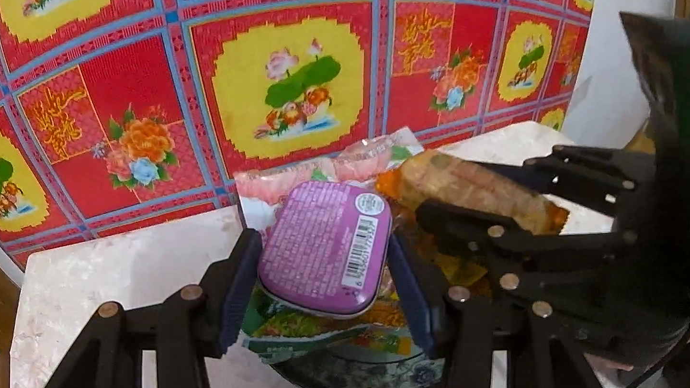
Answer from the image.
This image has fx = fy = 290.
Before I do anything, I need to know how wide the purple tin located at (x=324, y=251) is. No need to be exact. My estimate is 5 centimetres.
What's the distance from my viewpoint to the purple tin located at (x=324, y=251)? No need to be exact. Around 11 centimetres.
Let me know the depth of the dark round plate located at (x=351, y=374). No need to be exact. I'd say 12 centimetres.
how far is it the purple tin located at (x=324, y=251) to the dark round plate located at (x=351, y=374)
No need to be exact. Approximately 8 centimetres.
